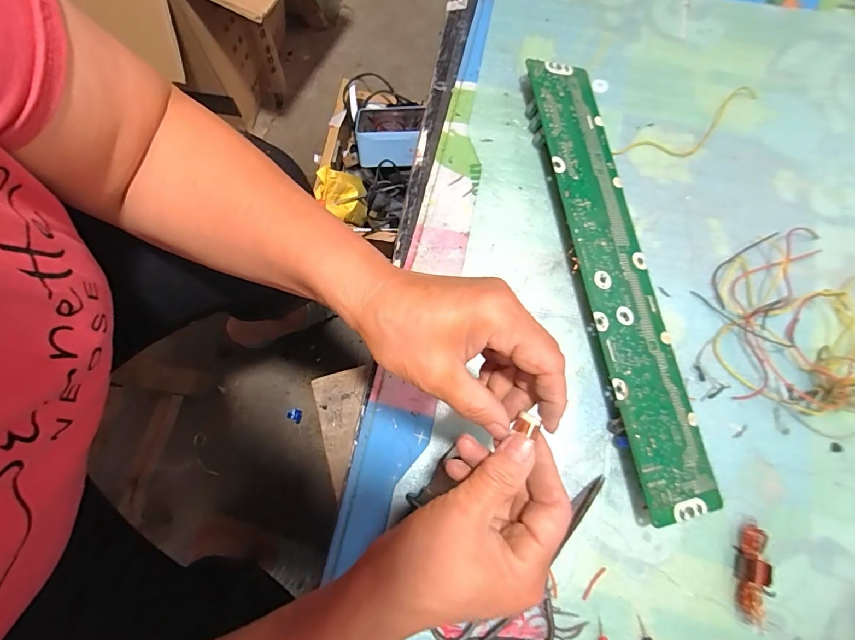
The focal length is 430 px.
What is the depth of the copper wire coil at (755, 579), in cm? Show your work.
Edges: (753, 521), (753, 624)
Physical size: about 9.2 cm
Size in the image = 624 - 521 = 103 px
Distance from the camera = focal length * physical size / size in the image = 430 * 9.2 / 103 = 38.4 cm
